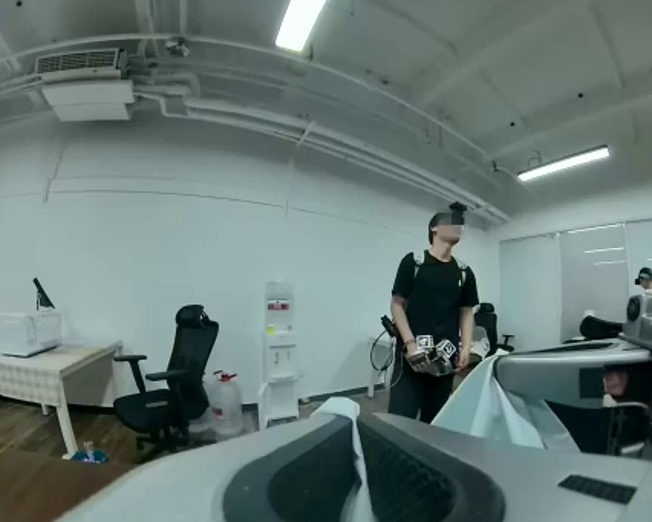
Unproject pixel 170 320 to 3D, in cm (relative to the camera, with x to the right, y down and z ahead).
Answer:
(-141.8, 49.3, 187.6)

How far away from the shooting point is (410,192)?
3260 millimetres

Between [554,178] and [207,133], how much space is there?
502.0cm

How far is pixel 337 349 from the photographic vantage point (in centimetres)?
244.2

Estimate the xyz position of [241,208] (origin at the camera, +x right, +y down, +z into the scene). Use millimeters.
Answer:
(-851, -532, 2310)

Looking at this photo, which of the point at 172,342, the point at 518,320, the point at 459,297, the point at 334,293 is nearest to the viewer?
the point at 459,297

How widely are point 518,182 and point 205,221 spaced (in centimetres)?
491.0

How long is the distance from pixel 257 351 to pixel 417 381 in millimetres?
1607

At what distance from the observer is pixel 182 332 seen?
5.185 ft

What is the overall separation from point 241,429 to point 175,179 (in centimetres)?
238.5

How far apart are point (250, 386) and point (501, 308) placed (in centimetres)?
412.6

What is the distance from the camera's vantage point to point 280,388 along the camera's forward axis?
6.390ft

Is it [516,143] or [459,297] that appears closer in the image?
[459,297]

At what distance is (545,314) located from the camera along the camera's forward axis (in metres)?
2.645

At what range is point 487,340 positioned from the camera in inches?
108.51

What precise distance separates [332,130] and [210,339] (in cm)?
208.5

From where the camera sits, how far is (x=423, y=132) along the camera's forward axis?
2.810 meters

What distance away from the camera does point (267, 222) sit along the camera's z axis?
2.386m

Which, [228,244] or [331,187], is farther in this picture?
[331,187]

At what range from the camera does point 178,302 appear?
193.5 cm

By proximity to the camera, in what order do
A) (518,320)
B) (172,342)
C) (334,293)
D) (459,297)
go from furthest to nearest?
(518,320)
(334,293)
(172,342)
(459,297)

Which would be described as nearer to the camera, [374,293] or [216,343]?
[216,343]

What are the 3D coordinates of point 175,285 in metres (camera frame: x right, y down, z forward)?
(-1.379, 0.185, 1.952)
